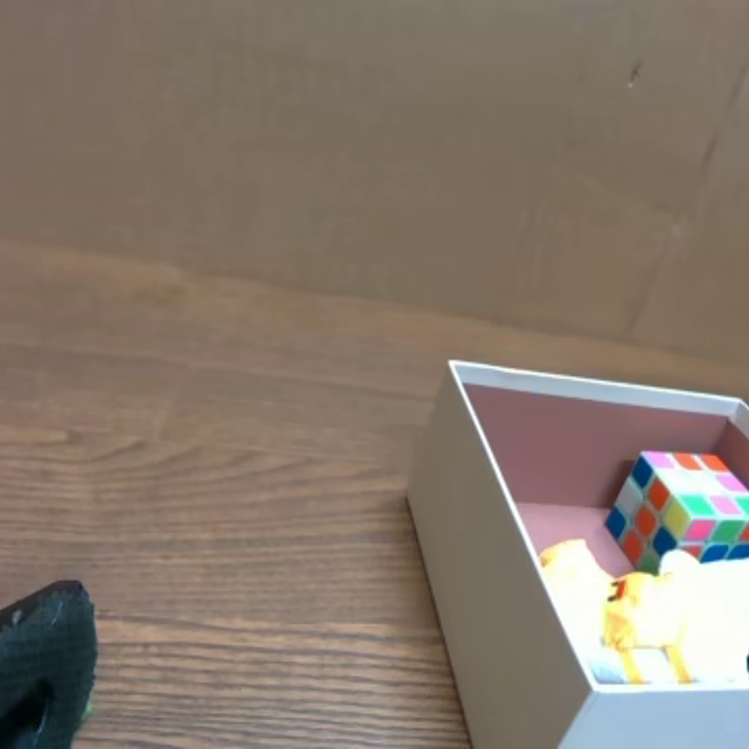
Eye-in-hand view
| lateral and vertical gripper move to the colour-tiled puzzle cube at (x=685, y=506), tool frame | 132 mm right, 140 mm down |
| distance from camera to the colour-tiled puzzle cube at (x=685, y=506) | 345 mm |
